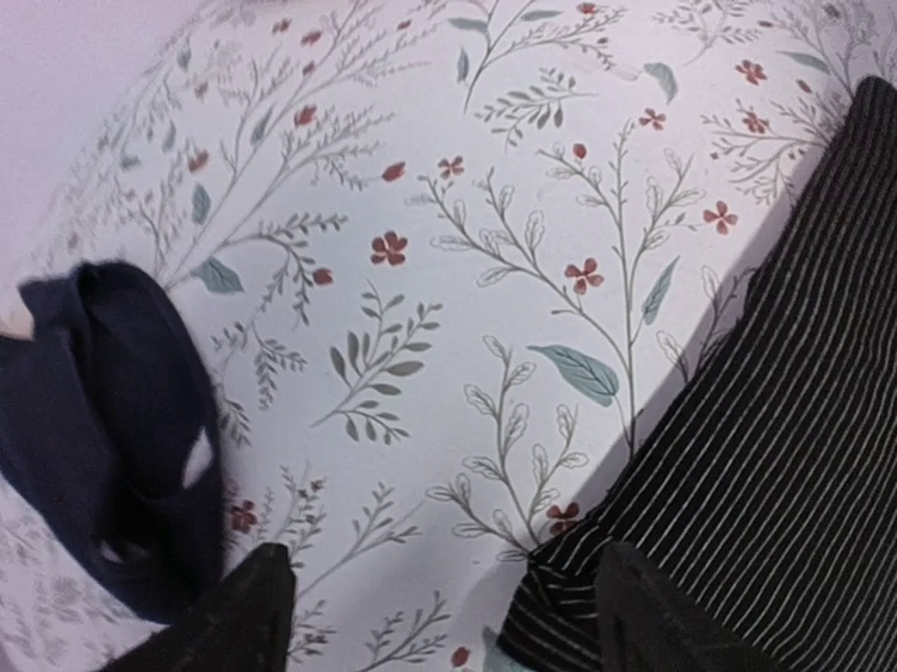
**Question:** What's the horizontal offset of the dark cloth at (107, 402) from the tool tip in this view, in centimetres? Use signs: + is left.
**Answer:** +17.2

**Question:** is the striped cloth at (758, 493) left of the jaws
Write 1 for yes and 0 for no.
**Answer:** 0

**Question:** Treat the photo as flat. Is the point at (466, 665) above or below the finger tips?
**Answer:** below

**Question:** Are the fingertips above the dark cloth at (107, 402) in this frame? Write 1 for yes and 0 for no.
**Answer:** 0

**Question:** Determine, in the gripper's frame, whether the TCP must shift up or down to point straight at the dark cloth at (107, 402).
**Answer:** down

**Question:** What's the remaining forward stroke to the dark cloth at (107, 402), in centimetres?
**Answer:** 10.1

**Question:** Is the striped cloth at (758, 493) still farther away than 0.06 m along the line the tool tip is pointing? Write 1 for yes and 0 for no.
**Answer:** 0

